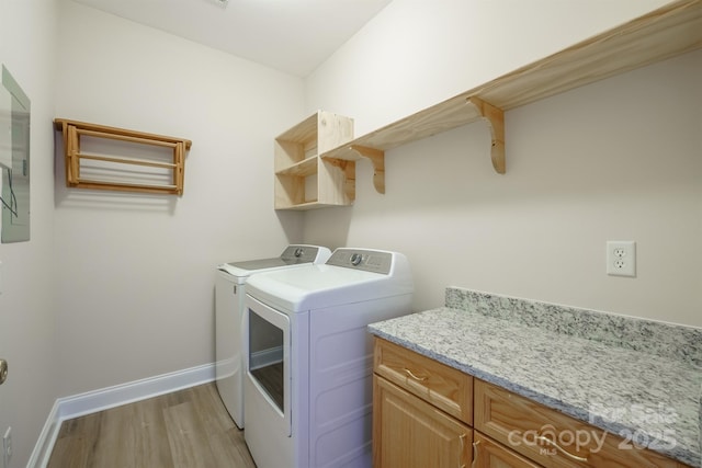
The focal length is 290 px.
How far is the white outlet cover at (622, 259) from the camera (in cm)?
94.8
